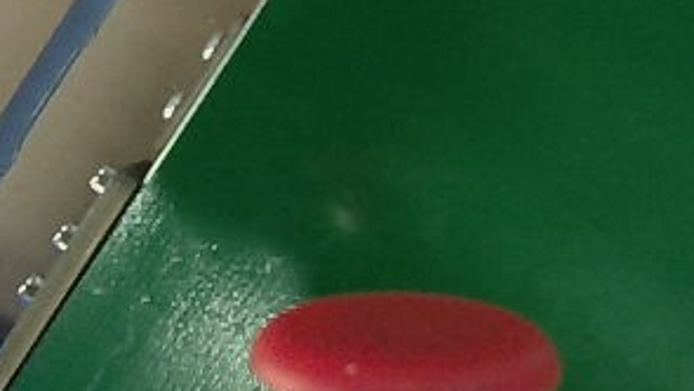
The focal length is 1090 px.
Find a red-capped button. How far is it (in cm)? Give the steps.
Location: (396, 373)
Endpoints: (255, 372), (561, 372)
Apparent size = 561 - 255 = 306 px
Actual size ~ 4.2 cm
Distance = focal length * actual size / apparent size = 1090 * 4.2 / 306 = 15.0 cm
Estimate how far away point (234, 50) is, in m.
0.211
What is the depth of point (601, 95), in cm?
20.8
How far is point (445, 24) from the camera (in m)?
0.208
